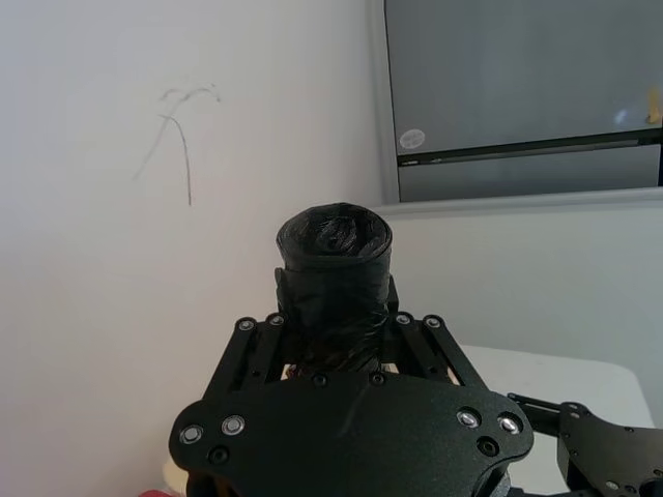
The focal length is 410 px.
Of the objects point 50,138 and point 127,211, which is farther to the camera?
point 127,211

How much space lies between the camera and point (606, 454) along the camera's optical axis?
0.764 ft

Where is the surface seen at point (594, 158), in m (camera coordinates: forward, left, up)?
(0.956, -0.617, 0.197)

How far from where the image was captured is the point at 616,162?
37.04 inches

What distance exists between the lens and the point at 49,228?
0.35 metres

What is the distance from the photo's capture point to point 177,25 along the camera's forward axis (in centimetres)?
47.1

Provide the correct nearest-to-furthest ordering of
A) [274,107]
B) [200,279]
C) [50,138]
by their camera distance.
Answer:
[50,138] → [200,279] → [274,107]

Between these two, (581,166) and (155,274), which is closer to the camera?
(155,274)

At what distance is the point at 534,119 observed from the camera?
982 millimetres

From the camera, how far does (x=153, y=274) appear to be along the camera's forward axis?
0.46m

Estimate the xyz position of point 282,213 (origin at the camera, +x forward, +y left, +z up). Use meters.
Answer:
(0.690, 0.085, 0.048)

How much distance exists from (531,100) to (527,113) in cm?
2.9

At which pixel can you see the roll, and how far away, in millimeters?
(335,280), 144 millimeters

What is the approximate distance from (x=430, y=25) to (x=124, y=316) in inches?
38.60

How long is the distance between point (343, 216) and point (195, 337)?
1.393 feet

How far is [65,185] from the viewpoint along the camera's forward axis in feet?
1.20

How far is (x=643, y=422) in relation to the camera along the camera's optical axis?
0.47 meters

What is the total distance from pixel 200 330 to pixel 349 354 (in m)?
0.42
